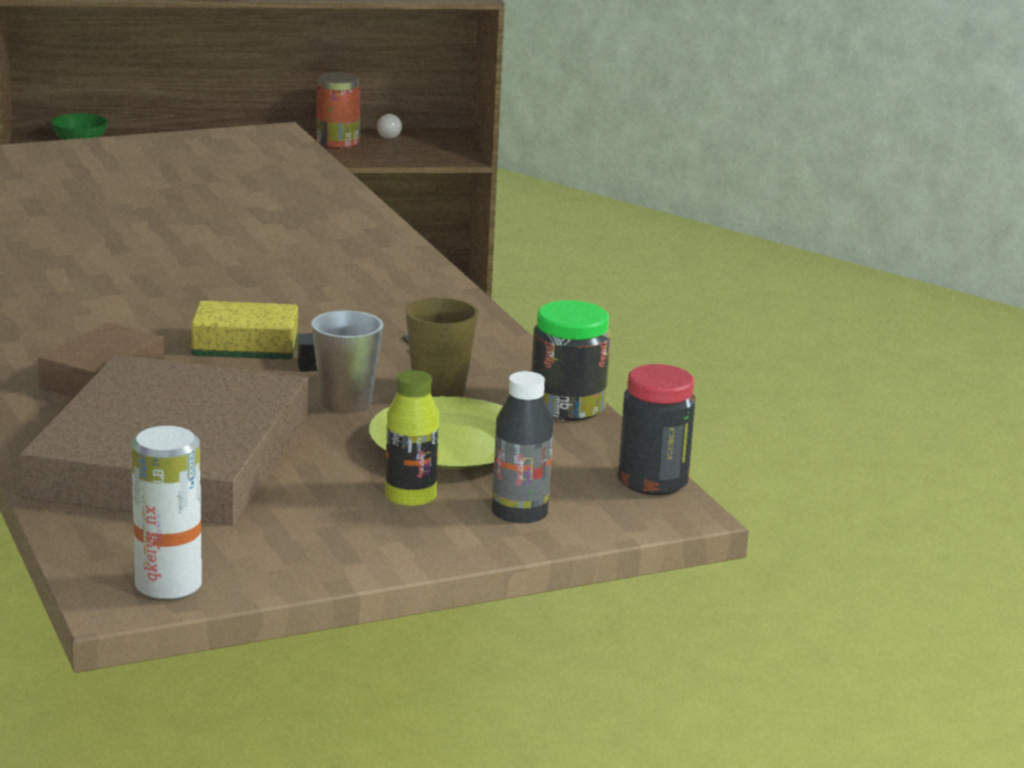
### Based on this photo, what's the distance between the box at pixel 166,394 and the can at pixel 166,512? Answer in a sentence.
A string stretched from the box at pixel 166,394 to the can at pixel 166,512 would measure 32 cm.

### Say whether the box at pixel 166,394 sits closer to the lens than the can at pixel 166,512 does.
no

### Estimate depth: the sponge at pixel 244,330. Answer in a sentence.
The distance between the lens and the sponge at pixel 244,330 is 217 cm.

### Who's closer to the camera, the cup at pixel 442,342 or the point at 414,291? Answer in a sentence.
Between the cup at pixel 442,342 and the point at 414,291, the one that comes first in depth is the cup at pixel 442,342.

